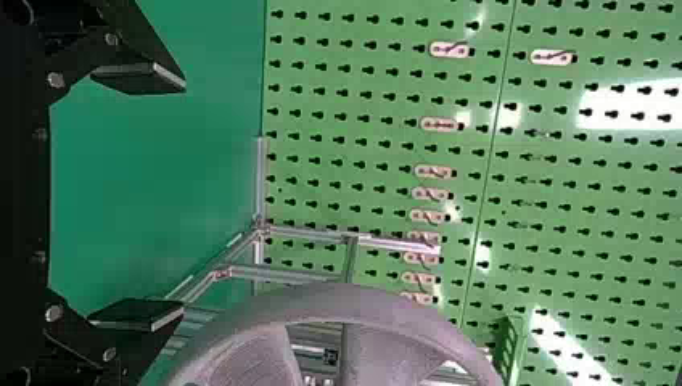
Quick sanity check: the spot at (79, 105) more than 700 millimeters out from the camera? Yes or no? No.
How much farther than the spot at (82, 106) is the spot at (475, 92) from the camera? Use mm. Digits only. 406
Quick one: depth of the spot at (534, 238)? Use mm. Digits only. 761
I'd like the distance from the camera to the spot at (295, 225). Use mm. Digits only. 806
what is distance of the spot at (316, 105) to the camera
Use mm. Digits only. 749
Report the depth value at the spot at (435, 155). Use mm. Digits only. 746
